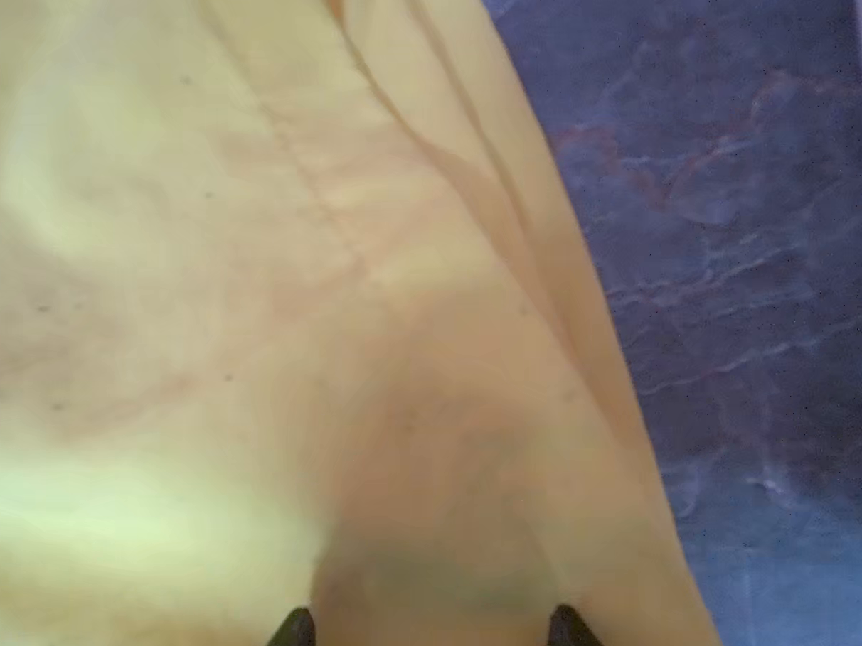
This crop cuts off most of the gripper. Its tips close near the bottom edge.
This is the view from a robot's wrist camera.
Query: Measured only along the gripper's pointing direction, how far away from the fingertips is the yellow cloth at [188, 362], in inches? Reply in plain English.
Result: Roughly 1.0 inches.
Query: Lateral offset, tool tip to the yellow cloth at [188, 362], in inches? Reply in plain English.
Result: Close to 1.8 inches to the left.
